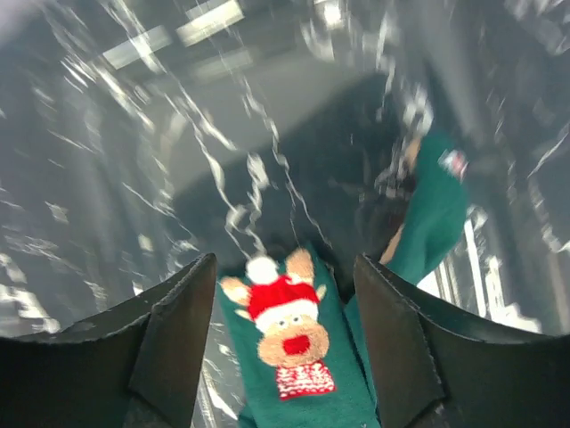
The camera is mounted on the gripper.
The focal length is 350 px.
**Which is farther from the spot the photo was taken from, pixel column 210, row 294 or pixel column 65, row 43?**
I think pixel column 65, row 43.

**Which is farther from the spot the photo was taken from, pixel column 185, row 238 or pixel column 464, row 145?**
I think pixel column 185, row 238.

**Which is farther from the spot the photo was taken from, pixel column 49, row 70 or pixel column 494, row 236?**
I think pixel column 49, row 70.

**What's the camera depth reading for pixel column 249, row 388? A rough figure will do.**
237 mm.

